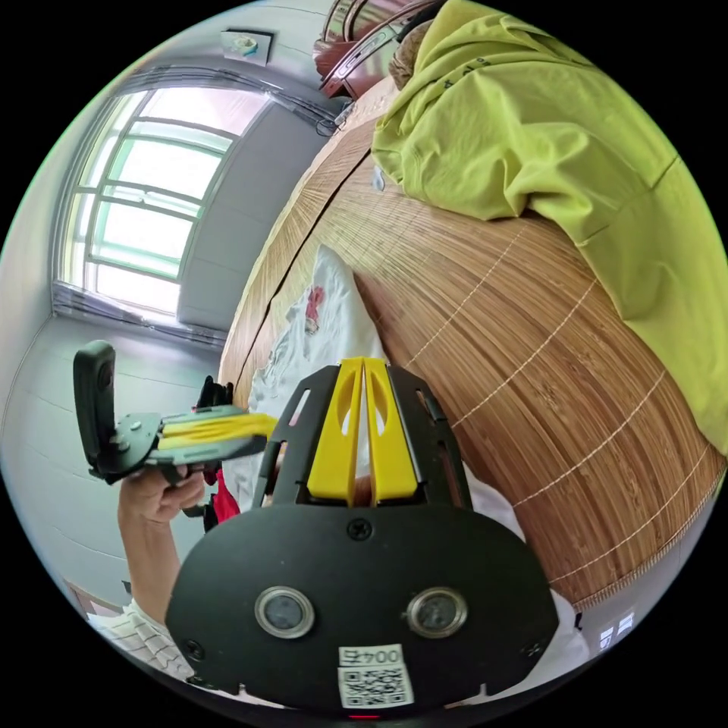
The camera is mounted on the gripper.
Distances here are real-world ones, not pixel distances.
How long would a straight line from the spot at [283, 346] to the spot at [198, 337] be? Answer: Around 3032 mm.
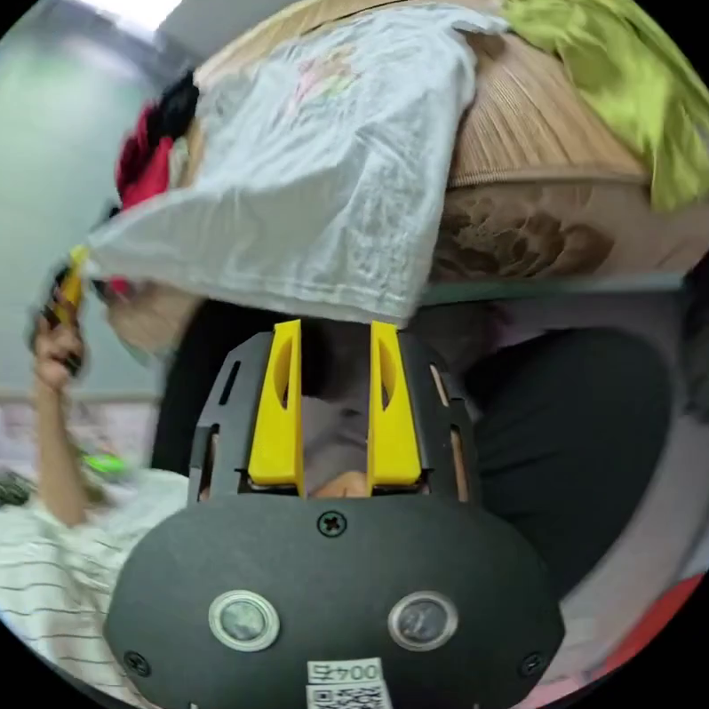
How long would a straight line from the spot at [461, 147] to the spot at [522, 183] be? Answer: Around 86 mm.
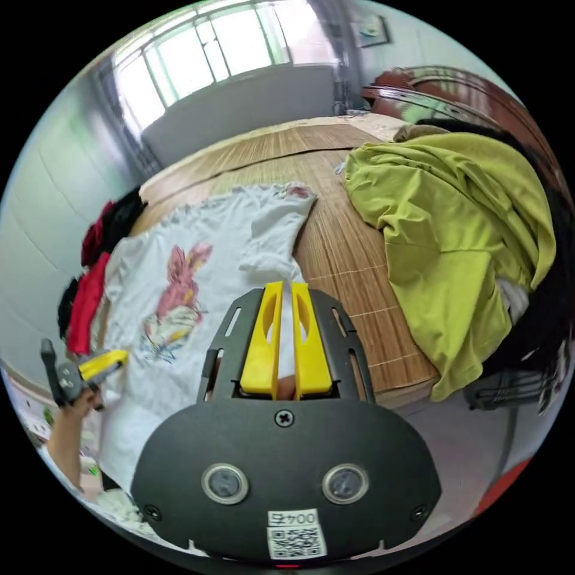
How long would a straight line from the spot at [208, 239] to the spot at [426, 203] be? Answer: Around 569 mm.
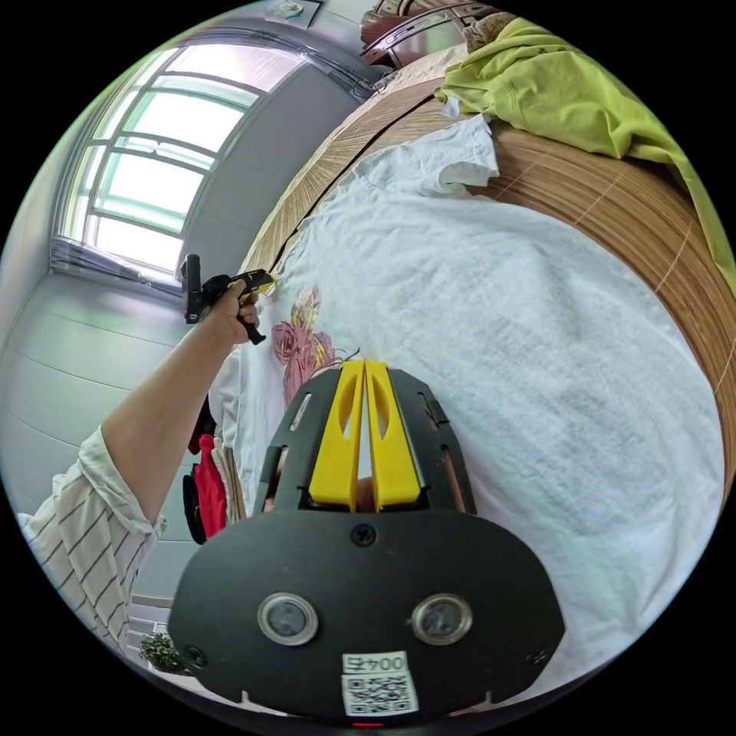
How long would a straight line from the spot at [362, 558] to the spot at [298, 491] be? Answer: Around 29 mm.
